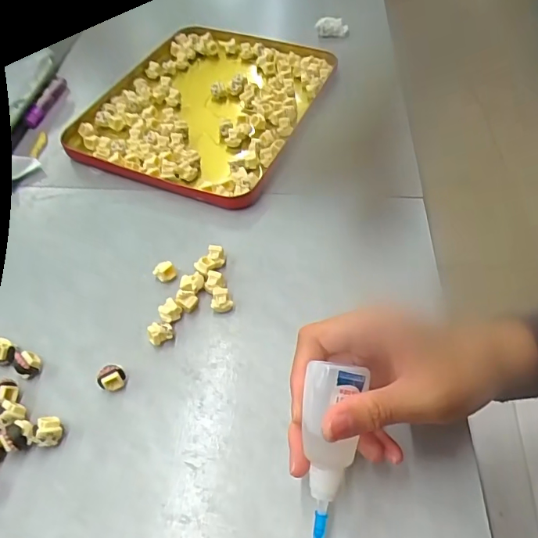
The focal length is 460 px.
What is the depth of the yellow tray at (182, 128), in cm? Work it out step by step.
Edges: (61, 144), (336, 60)
Real size: about 29.7 cm
Size in pixels = sqrt((336 - 61)^2 + (144 - 60)^2) = 288 px
Depth = focal length * real size / size in pixels = 460 * 29.7 / 288 = 47.4 cm
